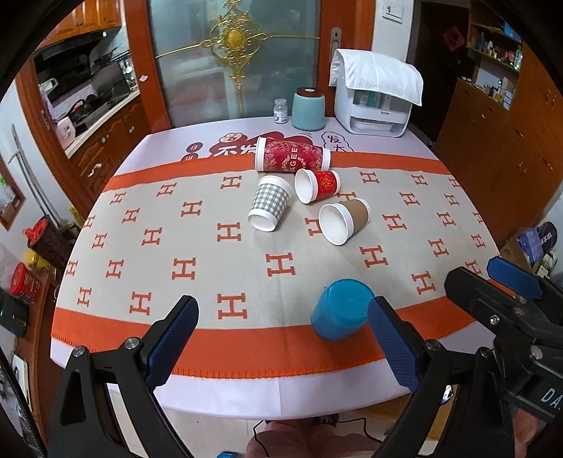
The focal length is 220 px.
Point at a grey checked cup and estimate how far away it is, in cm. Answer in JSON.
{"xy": [269, 207], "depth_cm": 36.9}
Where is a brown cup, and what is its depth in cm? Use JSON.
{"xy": [344, 221], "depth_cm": 35.5}
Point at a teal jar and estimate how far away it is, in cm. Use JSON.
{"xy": [309, 107], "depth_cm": 58.3}
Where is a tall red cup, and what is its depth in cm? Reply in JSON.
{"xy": [291, 155], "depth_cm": 45.6}
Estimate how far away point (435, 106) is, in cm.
190.6
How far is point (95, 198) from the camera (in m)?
1.09
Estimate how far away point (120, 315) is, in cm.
29.8
